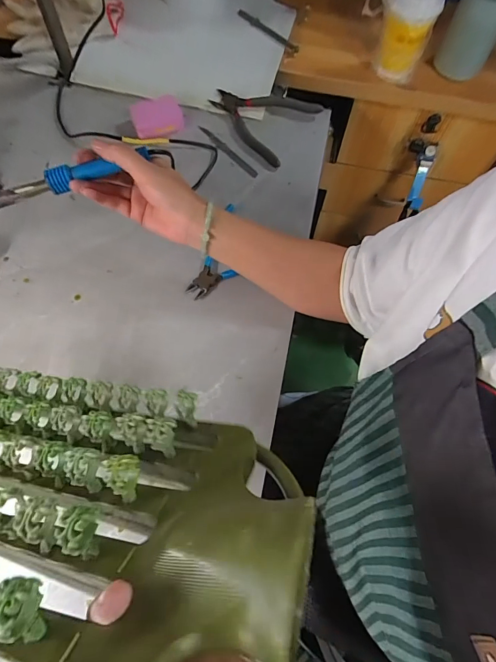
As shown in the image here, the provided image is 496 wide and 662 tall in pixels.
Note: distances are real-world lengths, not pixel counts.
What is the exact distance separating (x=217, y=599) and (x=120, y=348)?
0.341 metres

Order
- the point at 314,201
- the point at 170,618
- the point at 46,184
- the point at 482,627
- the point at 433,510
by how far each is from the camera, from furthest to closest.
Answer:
the point at 314,201 → the point at 46,184 → the point at 433,510 → the point at 482,627 → the point at 170,618

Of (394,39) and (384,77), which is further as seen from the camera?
(384,77)

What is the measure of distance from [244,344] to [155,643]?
32.6 cm

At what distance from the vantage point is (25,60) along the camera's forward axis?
0.649 m

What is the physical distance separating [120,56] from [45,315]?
53.3 centimetres

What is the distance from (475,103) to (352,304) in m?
0.491

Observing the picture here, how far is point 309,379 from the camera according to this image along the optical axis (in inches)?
49.17

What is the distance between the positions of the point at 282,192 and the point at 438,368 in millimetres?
380

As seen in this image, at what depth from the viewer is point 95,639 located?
0.151 m

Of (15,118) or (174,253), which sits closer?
(174,253)

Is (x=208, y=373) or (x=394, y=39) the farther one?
(x=394, y=39)

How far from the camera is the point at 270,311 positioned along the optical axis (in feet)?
1.548

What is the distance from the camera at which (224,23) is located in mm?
695

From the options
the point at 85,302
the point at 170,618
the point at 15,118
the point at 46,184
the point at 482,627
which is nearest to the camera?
the point at 170,618

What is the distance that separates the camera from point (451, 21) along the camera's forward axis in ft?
1.834

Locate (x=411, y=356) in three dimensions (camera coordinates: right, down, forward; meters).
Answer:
(0.131, 0.021, 0.293)

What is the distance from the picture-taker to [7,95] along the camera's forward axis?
0.644 metres

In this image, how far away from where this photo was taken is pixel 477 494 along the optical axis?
0.213m

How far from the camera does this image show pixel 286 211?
1.769 feet

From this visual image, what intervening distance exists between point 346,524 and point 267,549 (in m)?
0.221

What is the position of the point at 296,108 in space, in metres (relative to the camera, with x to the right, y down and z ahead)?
(0.080, -0.364, 0.606)

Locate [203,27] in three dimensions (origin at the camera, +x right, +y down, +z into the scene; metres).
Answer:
(-0.082, -0.560, 0.689)
